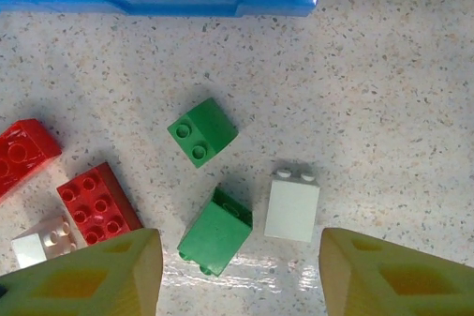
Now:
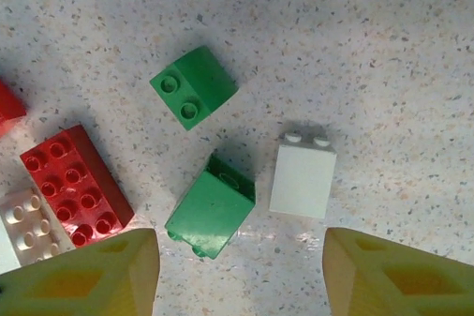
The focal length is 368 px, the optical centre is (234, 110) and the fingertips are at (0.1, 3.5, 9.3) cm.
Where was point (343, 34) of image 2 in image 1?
[324, 88]
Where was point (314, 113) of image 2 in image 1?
[301, 153]
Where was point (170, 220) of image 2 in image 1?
[180, 244]
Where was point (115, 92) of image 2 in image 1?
[136, 135]
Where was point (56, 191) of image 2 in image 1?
[86, 218]
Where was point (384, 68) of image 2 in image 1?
[358, 116]
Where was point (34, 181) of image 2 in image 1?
[67, 210]
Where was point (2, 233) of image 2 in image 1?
[40, 255]
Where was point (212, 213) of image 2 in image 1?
[216, 237]
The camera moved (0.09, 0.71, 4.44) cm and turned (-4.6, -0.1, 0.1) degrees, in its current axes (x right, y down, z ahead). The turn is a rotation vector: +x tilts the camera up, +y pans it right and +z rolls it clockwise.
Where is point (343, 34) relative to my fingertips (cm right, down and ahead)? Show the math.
In image 1: (324, 88)
Lens distortion: small
With the camera's turn undone = (324, 88) rotated by (4.6, 0.1, -0.1) degrees = (325, 58)
Disparity in y = 58 − 34 = 24 px
Pixels from centre = 58 − 110 = -52 px
Depth = (focal length × move down − pixels from centre × move ahead) / disparity = (368 × 0.71 − (-52) × 4.44) / 24 = (261.28 − (-230.88)) / 24 = 492.16 / 24 = 20.5 cm
Right of the camera = (x − centre x) × depth / focal length = (343 − 234) × 20.5 / 368 = 6.1 cm
Down from the camera = (y − centre y) × depth / focal length = (34 − 110) × 20.5 / 368 = -4.2 cm
Offset = (right, down, depth) − fingertips = (6.1, -4.2, 20.5) − (0.1, 3.5, 9.3) = (6.0, -7.7, 11.2) cm
Between the fingers? no
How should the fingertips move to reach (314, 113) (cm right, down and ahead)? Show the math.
In image 1: (301, 153)
Lens distortion: small
With the camera's turn undone = (301, 153) rotated by (4.6, 0.1, -0.1) degrees = (301, 123)
Disparity in x = 301 − 314 = -13 px
Pixels from centre = 301 − 234 = 67 px
Depth = (focal length × move right − pixels from centre × move ahead) / disparity = (368 × 0.09 − 67 × 4.44) / (-13) = (33.12 − 297.48) / (-13) = -264.36 / (-13) = 20.3 cm
Right of the camera = (x − centre x) × depth / focal length = (314 − 234) × 20.3 / 368 = 4.4 cm
Down from the camera = (y − centre y) × depth / focal length = (113 − 110) × 20.3 / 368 = 0.2 cm
Offset = (right, down, depth) − fingertips = (4.4, 0.2, 20.3) − (0.1, 3.5, 9.3) = (4.3, -3.3, 11.0) cm
Between the fingers? no
